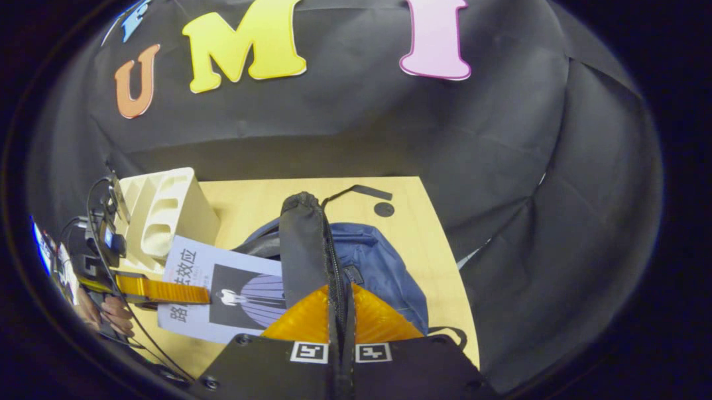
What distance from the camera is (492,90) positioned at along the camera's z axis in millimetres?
416

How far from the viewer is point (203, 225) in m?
0.444

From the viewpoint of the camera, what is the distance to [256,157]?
607 millimetres

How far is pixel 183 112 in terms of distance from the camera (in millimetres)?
471

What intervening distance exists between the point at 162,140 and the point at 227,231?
48.3 cm

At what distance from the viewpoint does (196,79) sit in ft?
1.339

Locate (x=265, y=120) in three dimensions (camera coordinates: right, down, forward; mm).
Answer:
(-237, -248, 517)

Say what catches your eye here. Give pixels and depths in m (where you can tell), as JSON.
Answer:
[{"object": "bag", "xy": [383, 269], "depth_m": 0.403}, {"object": "book", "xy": [231, 289]}, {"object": "shelf", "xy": [164, 216], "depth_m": 0.354}]

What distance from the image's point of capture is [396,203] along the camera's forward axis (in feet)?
1.981

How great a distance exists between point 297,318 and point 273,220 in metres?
0.452

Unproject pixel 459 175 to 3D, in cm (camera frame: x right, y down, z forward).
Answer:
(31.5, -8.9, 61.3)

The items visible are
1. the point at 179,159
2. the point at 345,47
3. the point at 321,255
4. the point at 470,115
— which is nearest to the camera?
the point at 321,255

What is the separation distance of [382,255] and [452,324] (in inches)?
8.93

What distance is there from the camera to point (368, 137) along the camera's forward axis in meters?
0.565

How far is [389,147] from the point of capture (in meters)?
0.593

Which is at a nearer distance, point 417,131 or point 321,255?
point 321,255

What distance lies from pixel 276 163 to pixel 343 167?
204 millimetres

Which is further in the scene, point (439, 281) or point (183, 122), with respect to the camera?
point (183, 122)
